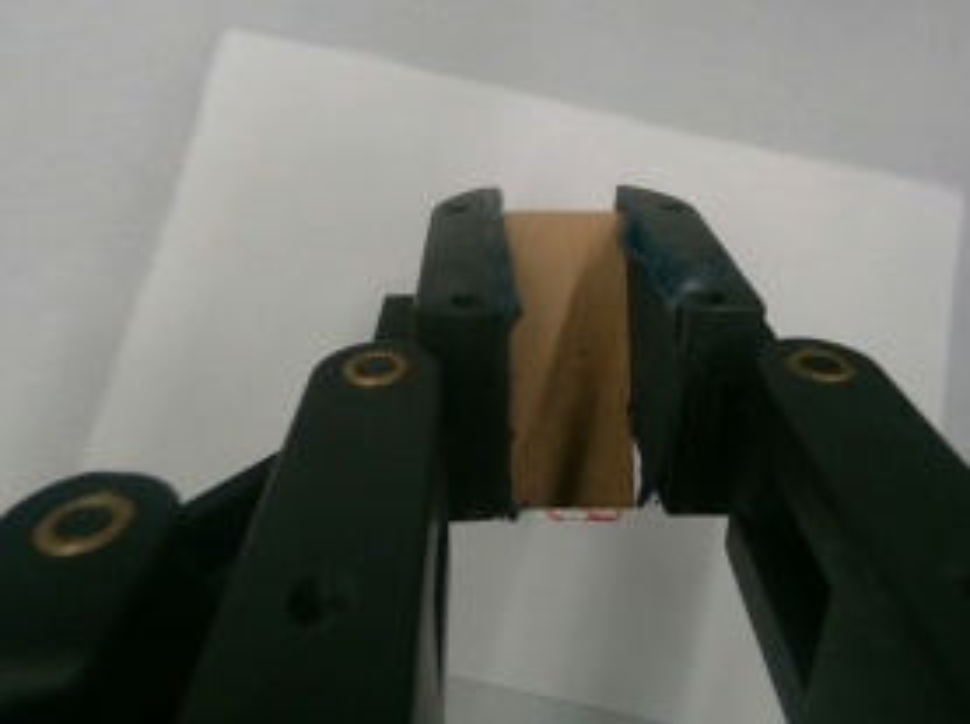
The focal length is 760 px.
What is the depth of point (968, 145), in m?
0.151
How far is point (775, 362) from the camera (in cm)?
7.9
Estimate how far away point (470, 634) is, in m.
0.127
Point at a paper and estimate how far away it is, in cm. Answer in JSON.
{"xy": [302, 162], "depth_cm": 14.5}
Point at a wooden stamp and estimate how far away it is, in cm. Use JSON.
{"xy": [572, 358], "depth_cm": 10.0}
